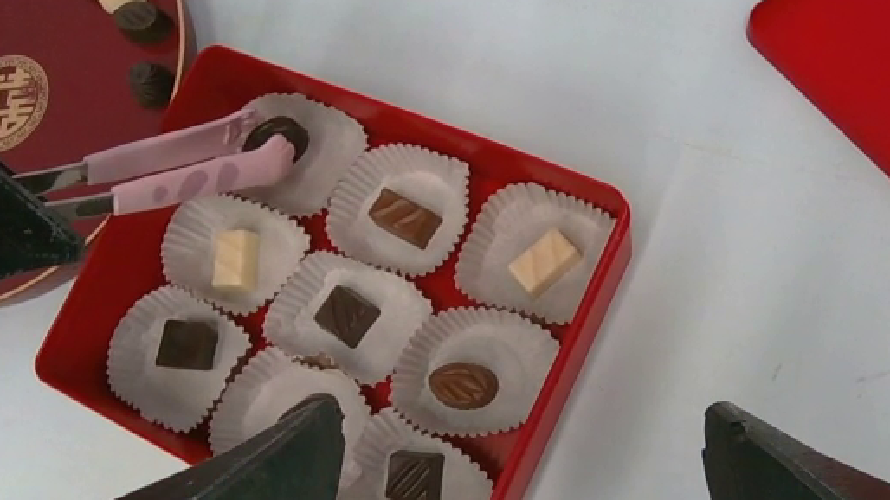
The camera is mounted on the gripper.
(1) After trading the spots of the chocolate at (397, 213) and the white crinkled paper cup at (174, 398), which way would the chocolate at (397, 213) have moved in the picture, left or right?
Solution: Left
(2) Which side of the white crinkled paper cup at (174, 398), left or right from the camera's view, is nearer to the chocolate at (397, 213) for a hand to reach in?
Solution: Right
